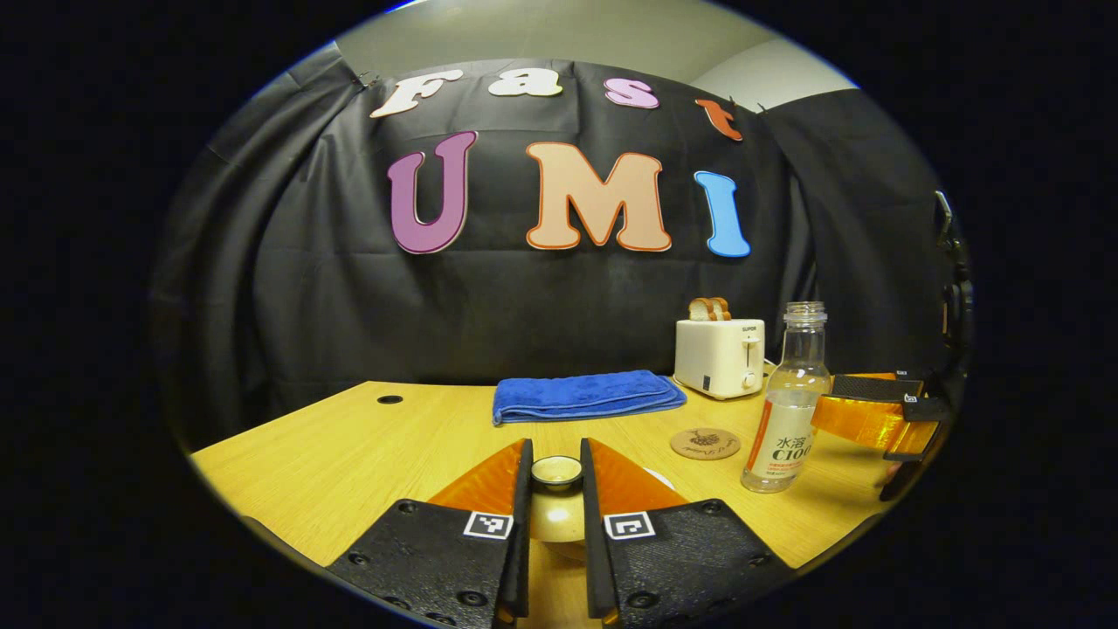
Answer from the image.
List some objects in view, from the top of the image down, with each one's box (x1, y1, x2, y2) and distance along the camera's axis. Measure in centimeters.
1. colorful letter sign: [388, 131, 478, 253], 56.3 cm
2. colorful letter sign: [527, 142, 671, 251], 56.5 cm
3. colorful letter sign: [694, 171, 751, 257], 60.4 cm
4. white toaster: [674, 319, 765, 399], 42.1 cm
5. blue towel: [493, 370, 687, 425], 46.8 cm
6. round wooden coaster: [671, 428, 741, 460], 27.2 cm

